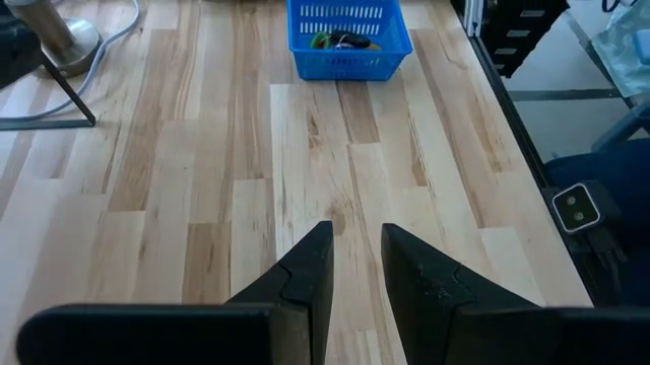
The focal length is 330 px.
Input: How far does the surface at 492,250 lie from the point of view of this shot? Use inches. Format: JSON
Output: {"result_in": 13.8}
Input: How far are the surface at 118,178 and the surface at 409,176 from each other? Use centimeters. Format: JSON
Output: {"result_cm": 32.4}
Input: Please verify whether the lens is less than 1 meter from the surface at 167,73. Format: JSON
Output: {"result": true}
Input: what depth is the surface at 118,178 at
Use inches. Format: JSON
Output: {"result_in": 13.8}
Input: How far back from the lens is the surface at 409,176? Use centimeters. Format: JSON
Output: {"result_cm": 38.6}
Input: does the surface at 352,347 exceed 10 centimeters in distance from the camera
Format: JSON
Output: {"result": true}
